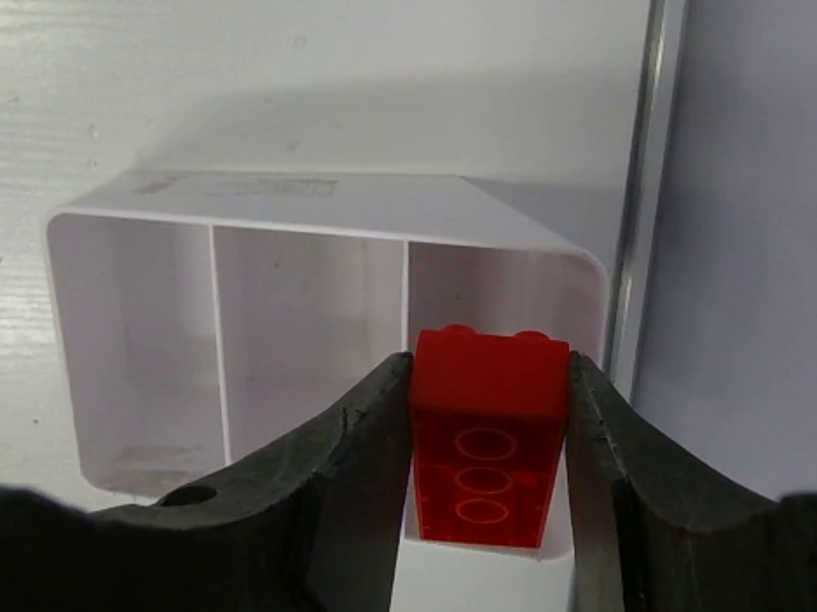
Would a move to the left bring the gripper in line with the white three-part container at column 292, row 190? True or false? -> True
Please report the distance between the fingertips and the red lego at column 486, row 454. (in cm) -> The gap is 1.8 cm.
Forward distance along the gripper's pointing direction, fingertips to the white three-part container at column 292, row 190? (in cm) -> Around 9.2 cm forward.
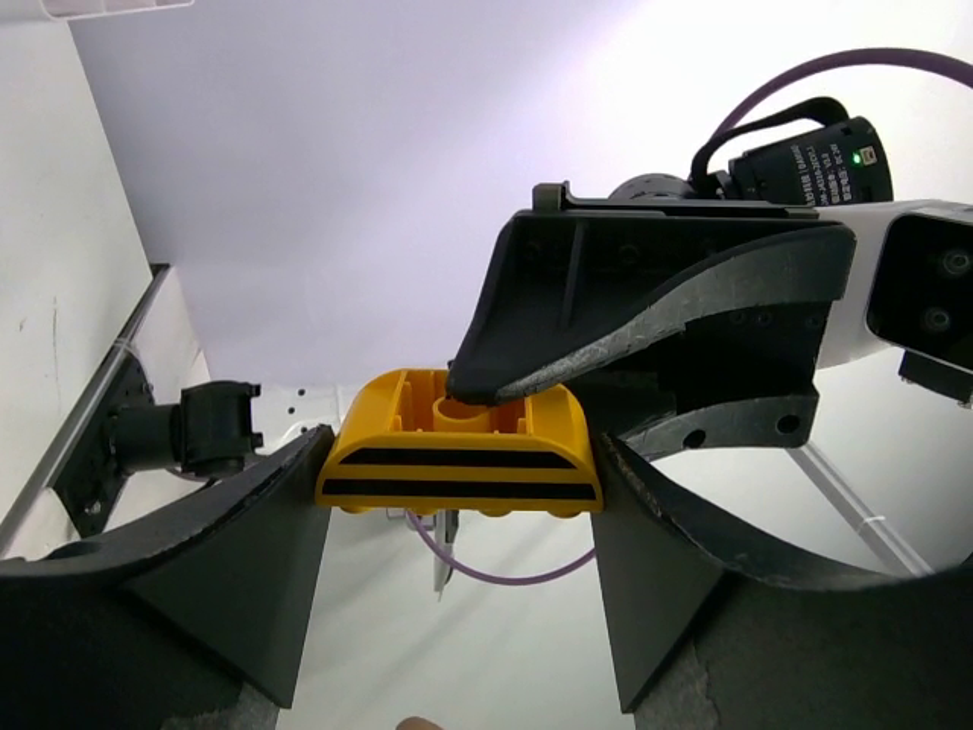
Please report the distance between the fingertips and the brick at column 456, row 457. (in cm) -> The gap is 2.5 cm.
